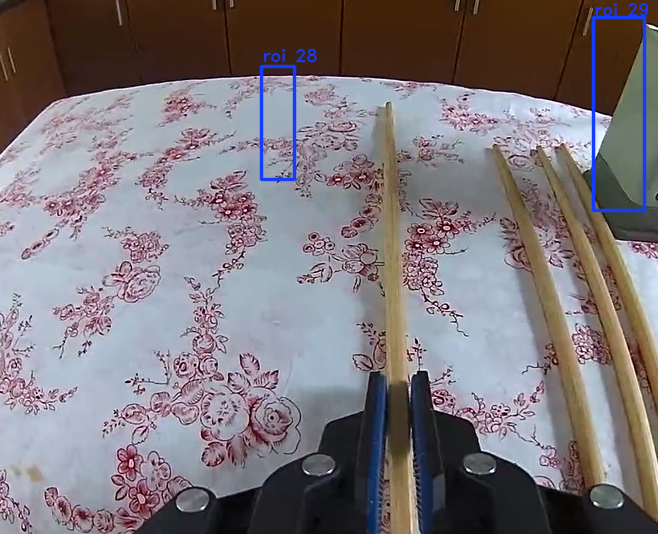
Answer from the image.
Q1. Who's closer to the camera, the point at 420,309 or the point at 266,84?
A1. point at 420,309

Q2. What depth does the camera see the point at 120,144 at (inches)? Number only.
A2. 9.3

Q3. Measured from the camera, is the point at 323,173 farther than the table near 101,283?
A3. yes

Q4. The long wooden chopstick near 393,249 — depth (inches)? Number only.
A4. 6.5

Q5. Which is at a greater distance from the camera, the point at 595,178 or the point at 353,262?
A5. point at 595,178

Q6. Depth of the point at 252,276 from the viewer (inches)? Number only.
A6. 6.3

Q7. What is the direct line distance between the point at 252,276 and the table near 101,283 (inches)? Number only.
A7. 2.8

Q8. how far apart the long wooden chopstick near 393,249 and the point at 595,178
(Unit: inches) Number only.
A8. 5.2

